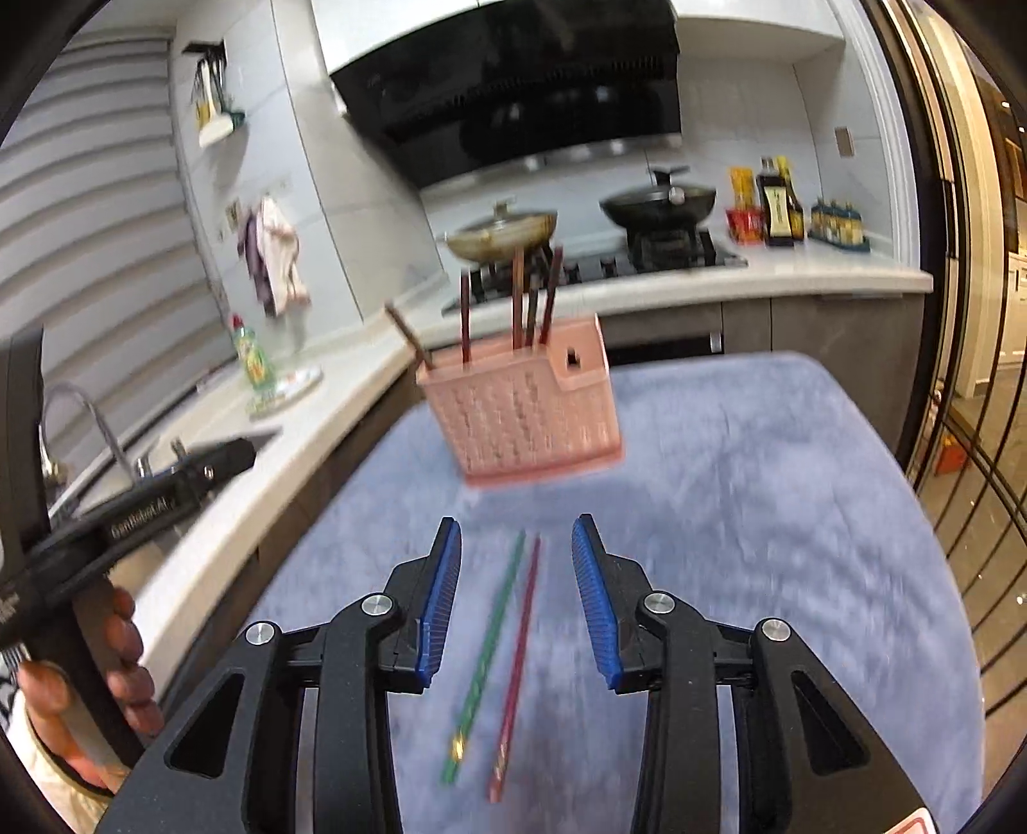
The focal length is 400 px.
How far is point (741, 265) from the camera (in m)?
0.743
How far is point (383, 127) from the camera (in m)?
0.841
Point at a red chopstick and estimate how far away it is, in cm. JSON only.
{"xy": [500, 763], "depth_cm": 18.8}
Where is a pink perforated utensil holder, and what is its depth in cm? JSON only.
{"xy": [533, 412], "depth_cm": 38.8}
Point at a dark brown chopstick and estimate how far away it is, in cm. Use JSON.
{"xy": [390, 311], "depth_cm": 40.5}
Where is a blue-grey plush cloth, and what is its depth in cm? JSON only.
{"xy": [757, 499], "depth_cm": 30.9}
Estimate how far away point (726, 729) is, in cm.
16.4
